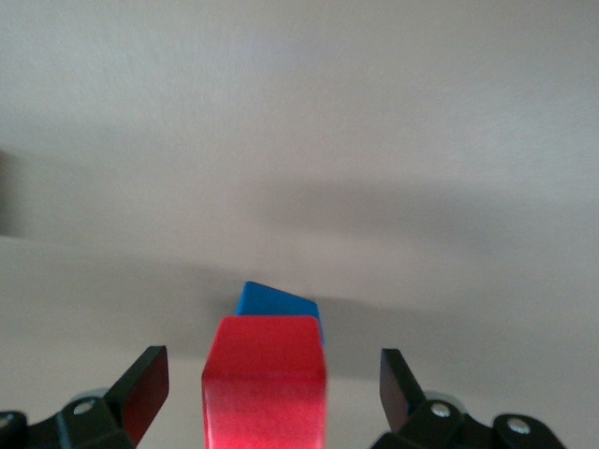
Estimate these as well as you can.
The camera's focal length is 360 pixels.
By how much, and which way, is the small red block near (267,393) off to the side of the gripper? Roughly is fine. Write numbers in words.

Left four millimetres

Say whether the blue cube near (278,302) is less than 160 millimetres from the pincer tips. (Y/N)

Y

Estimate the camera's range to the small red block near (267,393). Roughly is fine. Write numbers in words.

One hundred fifty-two millimetres

